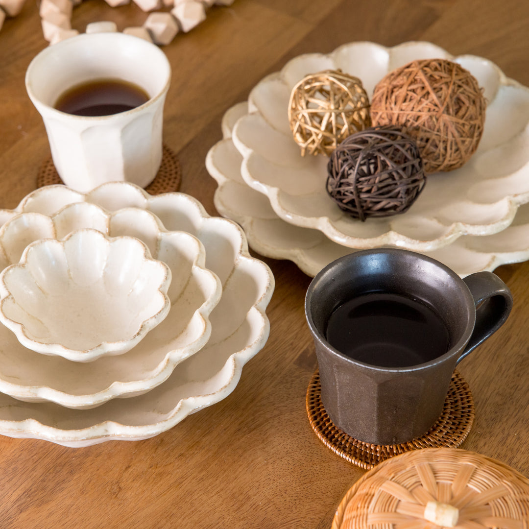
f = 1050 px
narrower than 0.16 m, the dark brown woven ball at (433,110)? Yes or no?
yes
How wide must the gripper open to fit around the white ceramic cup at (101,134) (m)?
~0.093 m
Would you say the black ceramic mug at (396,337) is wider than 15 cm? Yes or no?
no
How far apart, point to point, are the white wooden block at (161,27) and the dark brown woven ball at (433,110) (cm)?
~24.7 cm
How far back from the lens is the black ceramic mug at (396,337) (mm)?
~544 mm
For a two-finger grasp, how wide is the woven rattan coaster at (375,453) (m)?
~0.086 m
